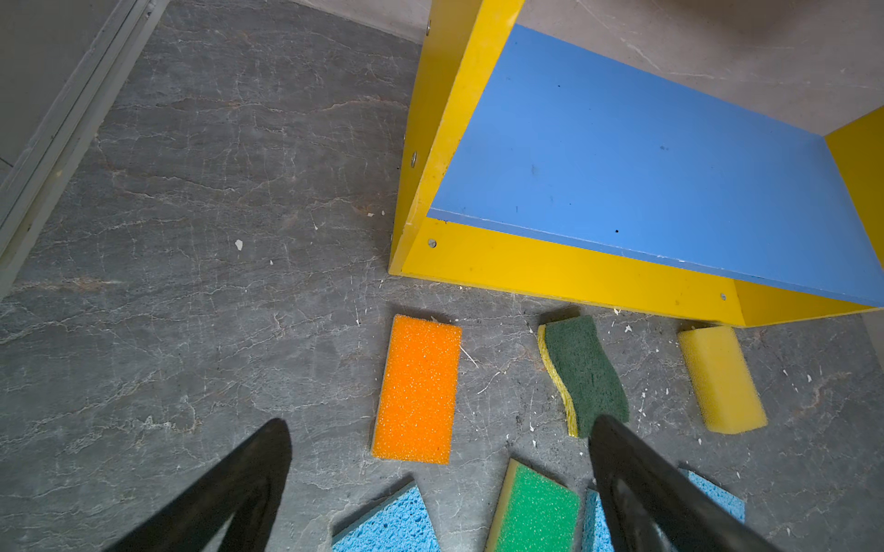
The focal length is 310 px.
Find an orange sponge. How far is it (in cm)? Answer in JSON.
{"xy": [415, 409], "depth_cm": 27.8}
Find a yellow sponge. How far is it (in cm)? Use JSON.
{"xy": [732, 409], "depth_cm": 36.1}
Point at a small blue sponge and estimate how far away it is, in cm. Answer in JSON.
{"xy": [394, 527], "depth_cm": 25.3}
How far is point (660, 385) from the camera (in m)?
0.376
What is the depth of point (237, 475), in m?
0.073
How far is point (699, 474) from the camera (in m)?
0.353
